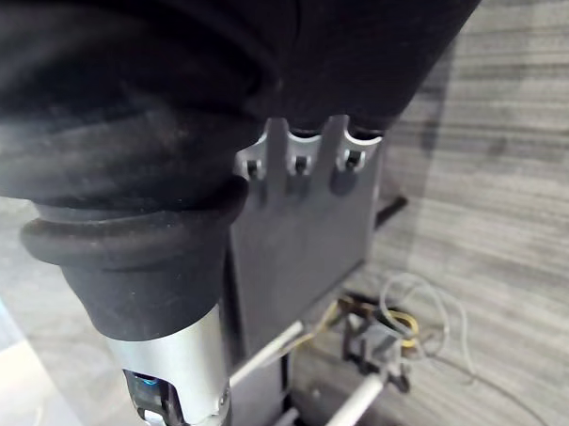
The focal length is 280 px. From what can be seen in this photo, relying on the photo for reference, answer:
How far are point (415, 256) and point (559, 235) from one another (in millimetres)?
275

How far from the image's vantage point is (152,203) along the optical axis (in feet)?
0.283

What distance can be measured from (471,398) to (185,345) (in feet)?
3.202

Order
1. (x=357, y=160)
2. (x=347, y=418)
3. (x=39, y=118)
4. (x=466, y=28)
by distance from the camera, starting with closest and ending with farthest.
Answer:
(x=39, y=118)
(x=357, y=160)
(x=466, y=28)
(x=347, y=418)

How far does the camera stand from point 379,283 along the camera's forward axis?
831mm

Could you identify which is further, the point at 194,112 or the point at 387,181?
the point at 387,181

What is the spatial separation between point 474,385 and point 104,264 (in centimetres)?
98.5

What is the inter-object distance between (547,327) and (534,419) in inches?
11.51

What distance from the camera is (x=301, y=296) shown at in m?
0.417

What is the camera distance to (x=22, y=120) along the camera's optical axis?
6.5cm

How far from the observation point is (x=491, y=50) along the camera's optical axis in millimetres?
505

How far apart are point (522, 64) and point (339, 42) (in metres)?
0.595

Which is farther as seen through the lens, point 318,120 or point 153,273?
point 318,120

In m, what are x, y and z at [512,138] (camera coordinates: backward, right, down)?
(-0.531, 0.417, -0.136)

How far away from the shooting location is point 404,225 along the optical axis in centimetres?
72.0

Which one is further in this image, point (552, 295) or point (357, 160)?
point (552, 295)

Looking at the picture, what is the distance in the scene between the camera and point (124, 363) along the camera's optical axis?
12.5cm

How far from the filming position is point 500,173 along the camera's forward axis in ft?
1.835

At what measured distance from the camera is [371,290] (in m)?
0.856

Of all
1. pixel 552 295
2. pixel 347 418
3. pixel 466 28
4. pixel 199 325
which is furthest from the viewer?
pixel 347 418

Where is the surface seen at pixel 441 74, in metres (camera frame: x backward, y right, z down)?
(-0.565, 0.305, -0.269)

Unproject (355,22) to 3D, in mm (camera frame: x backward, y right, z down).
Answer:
(-72, 18, -48)

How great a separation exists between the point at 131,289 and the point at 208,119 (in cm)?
6.8
